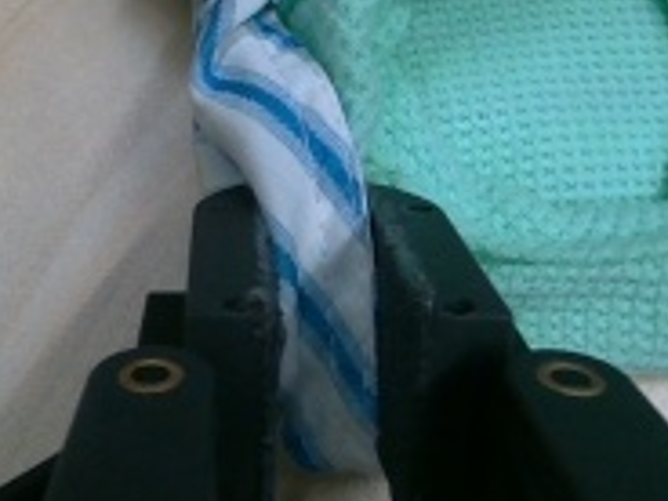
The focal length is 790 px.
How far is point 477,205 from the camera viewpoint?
0.103 m

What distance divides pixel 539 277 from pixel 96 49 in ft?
0.249

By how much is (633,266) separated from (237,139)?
51 mm

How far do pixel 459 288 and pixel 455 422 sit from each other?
1.3cm

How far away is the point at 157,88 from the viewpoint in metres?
0.122

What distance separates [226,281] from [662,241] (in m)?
0.057

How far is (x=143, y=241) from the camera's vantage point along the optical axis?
0.114m

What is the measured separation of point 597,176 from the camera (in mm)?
110

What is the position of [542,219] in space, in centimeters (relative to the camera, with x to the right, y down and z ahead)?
(2.6, -0.4, 10.4)

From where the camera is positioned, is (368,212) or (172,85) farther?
(172,85)

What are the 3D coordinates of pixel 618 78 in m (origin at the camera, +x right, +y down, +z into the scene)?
(0.040, -0.025, 0.116)

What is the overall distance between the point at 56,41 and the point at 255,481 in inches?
3.19

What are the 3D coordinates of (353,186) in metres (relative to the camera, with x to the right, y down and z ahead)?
(0.002, -0.007, 0.092)

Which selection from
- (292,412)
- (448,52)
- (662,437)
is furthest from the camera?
(448,52)

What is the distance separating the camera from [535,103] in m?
0.112

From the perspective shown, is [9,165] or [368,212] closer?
[368,212]

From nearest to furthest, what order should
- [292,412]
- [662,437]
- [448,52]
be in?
1. [662,437]
2. [292,412]
3. [448,52]

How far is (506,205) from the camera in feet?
0.341

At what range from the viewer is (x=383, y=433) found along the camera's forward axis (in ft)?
0.279

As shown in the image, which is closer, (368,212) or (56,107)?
(368,212)

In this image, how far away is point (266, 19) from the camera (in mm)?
102

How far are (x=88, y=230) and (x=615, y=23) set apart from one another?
0.083 meters

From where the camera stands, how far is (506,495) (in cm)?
7.3
